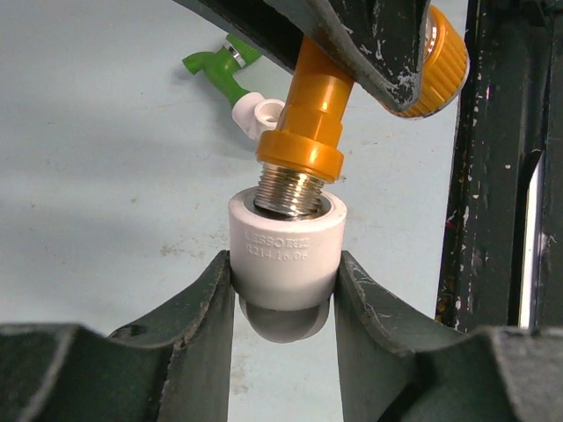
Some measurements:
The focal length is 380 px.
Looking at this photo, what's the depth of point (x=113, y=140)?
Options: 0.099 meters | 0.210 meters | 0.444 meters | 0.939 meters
0.444 meters
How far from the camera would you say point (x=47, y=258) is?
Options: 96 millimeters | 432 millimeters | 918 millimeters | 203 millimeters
432 millimeters
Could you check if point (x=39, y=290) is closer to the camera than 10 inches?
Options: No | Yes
No
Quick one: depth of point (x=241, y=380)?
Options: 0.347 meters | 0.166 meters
0.347 meters
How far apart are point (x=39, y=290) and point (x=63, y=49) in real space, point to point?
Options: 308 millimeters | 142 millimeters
308 millimeters
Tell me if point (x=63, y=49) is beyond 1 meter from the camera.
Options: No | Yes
No
